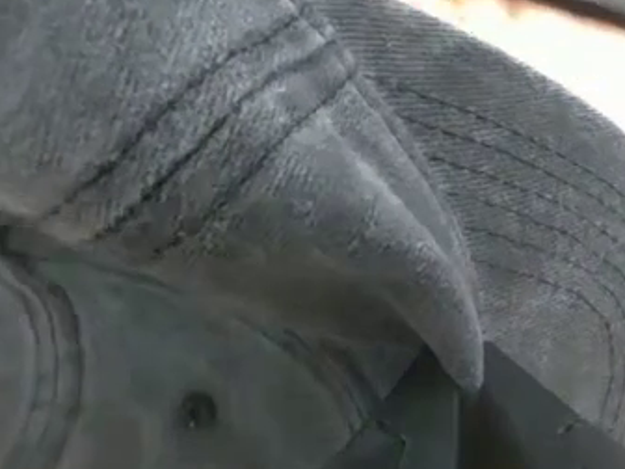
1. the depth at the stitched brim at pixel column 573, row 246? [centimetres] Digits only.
11.2
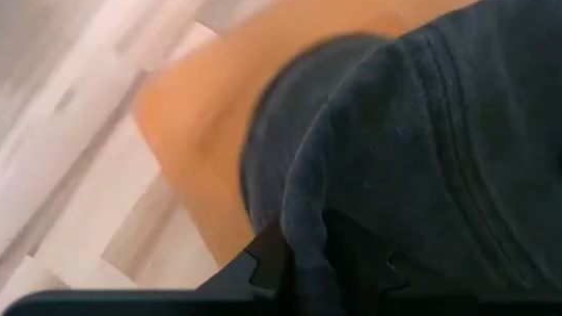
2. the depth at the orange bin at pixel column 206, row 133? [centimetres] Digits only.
24.2
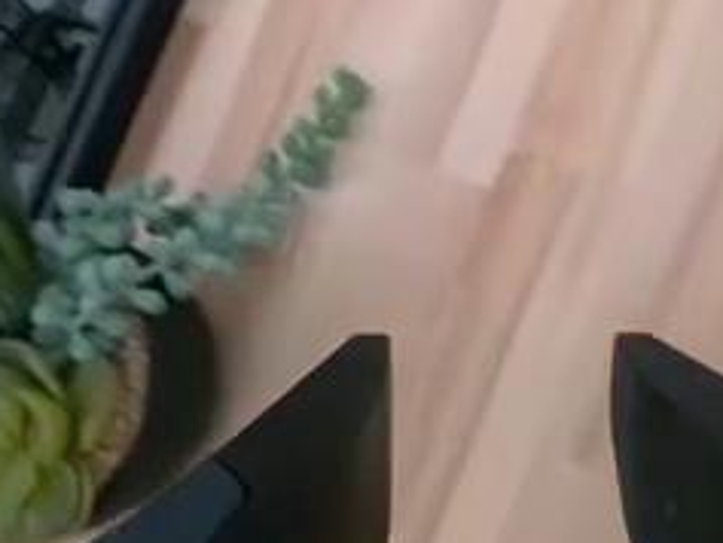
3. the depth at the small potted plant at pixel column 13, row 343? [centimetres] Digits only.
28.8
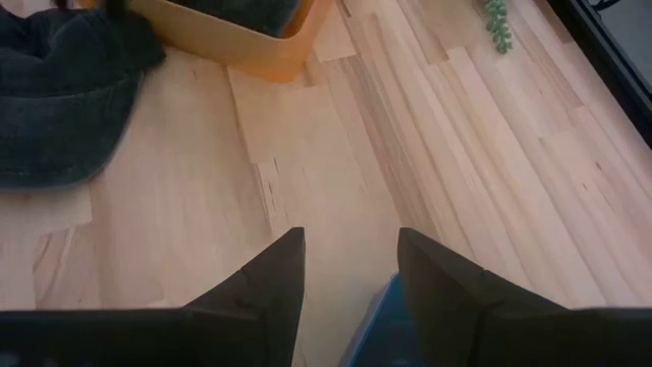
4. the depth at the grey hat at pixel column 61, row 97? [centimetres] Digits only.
27.2
